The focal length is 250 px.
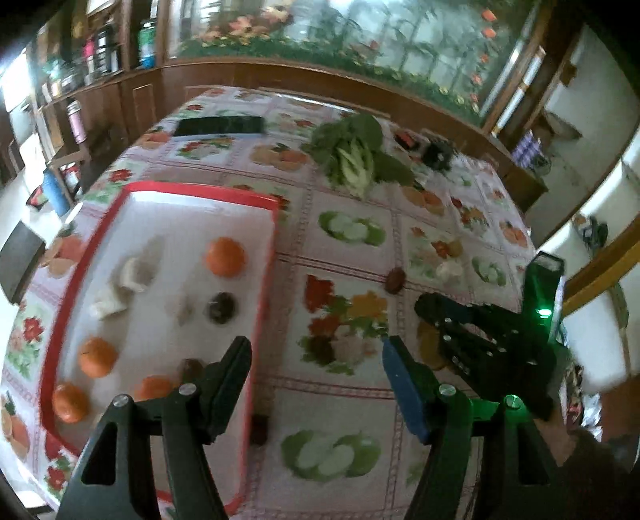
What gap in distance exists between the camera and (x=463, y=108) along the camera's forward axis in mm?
905

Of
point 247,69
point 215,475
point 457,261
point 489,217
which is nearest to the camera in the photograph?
point 215,475

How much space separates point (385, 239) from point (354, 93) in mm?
1010

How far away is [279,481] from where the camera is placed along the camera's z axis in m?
0.14

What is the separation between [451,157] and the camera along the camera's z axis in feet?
1.33

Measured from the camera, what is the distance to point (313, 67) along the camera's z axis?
2.671 feet

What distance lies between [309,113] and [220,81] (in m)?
0.85

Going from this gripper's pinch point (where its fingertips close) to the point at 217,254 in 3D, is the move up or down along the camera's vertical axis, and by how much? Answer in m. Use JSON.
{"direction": "up", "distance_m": 0.053}

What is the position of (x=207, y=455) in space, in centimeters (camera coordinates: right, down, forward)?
(-8.4, 13.9, 13.9)

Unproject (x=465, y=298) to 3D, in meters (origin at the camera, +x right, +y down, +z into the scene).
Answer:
(0.194, 0.030, 0.278)

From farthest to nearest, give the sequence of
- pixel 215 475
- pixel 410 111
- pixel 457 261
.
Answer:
1. pixel 410 111
2. pixel 457 261
3. pixel 215 475

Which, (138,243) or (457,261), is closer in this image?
(138,243)

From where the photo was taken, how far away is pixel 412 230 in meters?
0.31

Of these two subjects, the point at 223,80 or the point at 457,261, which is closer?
the point at 457,261

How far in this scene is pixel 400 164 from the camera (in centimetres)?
39.9

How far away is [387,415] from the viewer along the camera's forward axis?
0.19 metres

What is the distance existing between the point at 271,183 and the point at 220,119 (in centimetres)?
20.0

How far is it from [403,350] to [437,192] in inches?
15.42

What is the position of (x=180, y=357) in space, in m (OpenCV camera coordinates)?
(-0.112, 0.067, 0.173)

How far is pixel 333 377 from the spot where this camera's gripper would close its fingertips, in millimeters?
87

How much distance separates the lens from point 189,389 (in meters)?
0.07

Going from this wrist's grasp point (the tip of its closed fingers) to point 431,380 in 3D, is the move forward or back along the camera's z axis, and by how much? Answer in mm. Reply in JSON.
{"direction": "back", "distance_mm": 52}

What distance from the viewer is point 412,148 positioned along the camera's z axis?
442 mm

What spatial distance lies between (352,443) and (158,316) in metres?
0.20

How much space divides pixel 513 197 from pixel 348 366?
5.237ft

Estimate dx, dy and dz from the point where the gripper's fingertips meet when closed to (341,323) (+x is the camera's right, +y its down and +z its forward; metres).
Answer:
(0.024, 0.010, 0.095)

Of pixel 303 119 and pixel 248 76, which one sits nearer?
pixel 303 119
